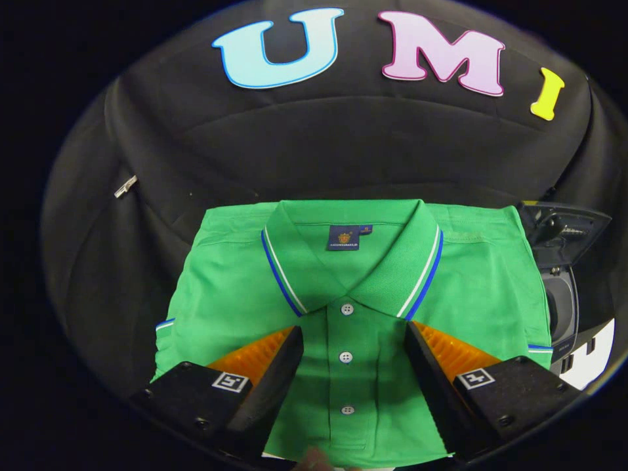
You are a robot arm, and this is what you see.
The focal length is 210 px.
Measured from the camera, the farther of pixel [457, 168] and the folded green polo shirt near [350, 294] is pixel [457, 168].
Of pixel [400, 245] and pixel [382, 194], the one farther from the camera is pixel [382, 194].
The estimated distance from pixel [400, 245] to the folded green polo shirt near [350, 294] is 0.07 m.
